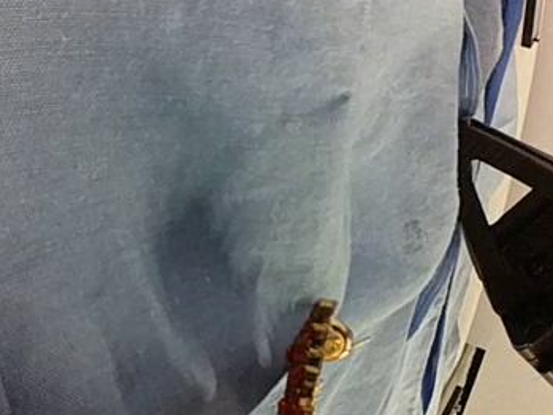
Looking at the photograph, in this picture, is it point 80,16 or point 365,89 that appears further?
point 365,89

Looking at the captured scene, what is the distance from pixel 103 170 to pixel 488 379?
89.4 cm

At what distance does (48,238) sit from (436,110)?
0.140 m

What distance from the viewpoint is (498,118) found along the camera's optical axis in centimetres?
37.2

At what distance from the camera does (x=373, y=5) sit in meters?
0.132

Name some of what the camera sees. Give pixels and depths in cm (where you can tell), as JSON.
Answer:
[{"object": "brooch", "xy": [305, 407]}, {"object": "light blue shirt", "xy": [67, 178], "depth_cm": 7.4}]

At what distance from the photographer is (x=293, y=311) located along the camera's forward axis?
14.2 cm

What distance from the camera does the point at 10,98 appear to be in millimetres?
61

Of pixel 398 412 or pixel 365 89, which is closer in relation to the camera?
pixel 365 89

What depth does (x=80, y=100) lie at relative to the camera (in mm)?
72

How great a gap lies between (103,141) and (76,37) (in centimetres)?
1.7

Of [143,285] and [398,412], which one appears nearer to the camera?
[143,285]

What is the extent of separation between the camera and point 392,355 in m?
0.301

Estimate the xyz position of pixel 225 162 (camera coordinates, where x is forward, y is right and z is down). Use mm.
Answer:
(106, -10, -9)

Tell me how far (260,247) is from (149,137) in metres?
0.044

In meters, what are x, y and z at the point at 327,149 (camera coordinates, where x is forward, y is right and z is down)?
(0.133, 0.012, -0.014)

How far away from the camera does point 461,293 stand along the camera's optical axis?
493 mm

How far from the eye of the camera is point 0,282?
0.067 meters
